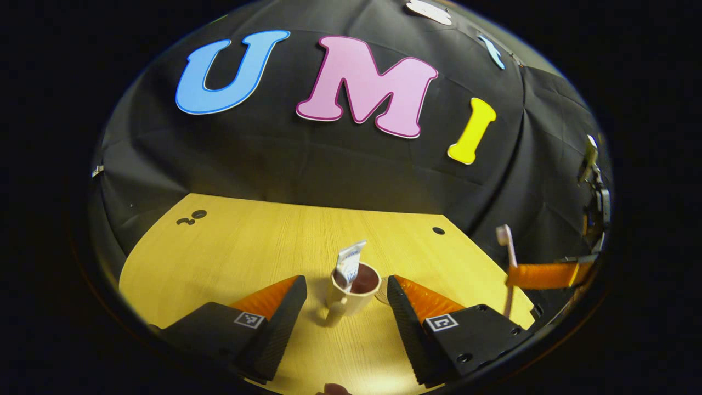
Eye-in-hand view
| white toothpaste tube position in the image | <349, 264> |
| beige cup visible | True |
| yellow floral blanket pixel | Yellow floral blanket not found |
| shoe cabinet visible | False |
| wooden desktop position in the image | <241, 252> |
